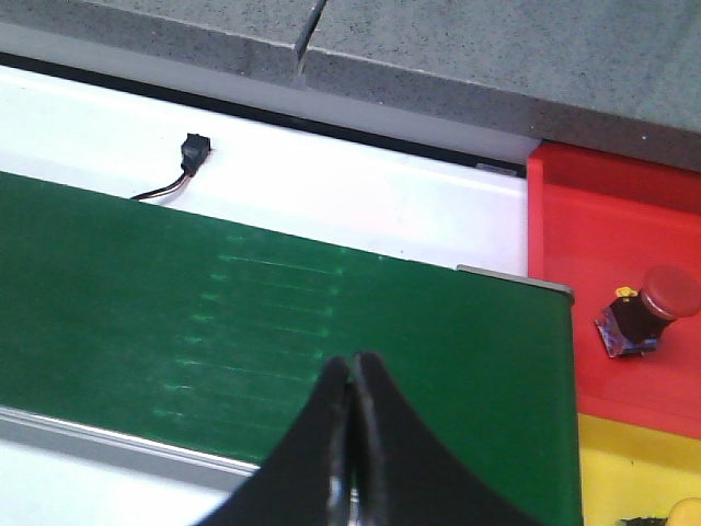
Input: is the red button on the left or right of the robot's hand in this shot?
Output: Right.
Input: The red button is where the small black connector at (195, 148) has to end up. Which way does it move, left or right?
Output: Right.
Input: To keep away from the red tray at (609, 216), should the gripper head left or head right?
Output: Left.
